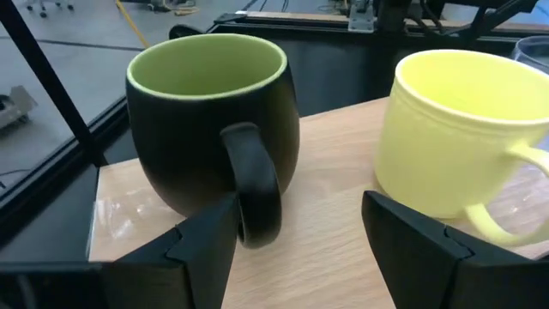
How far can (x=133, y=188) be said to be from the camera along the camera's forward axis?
23.0cm

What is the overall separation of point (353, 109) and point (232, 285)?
21.9 centimetres

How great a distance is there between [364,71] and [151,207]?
39.2cm

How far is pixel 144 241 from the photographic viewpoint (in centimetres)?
19.3

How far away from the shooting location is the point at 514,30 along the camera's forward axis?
0.549 m

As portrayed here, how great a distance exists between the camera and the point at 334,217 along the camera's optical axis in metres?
0.203

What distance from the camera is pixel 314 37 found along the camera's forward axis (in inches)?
23.16

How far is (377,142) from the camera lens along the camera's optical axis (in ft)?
0.864

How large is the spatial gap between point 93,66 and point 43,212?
290.6 cm

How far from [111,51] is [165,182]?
10.917 feet

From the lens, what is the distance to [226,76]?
19.0 cm

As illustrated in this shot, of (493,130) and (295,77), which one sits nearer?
(493,130)

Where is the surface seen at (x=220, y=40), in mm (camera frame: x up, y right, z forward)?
(76, -37, 180)

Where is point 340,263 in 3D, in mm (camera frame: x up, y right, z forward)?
(-67, 41, 177)

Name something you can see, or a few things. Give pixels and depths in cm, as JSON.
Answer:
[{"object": "green mug", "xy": [210, 120], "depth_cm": 12.7}, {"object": "yellow mug", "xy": [460, 129], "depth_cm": 14.3}]

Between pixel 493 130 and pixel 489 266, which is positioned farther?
pixel 493 130

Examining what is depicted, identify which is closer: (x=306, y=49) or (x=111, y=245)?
(x=111, y=245)

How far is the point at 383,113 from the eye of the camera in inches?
11.74
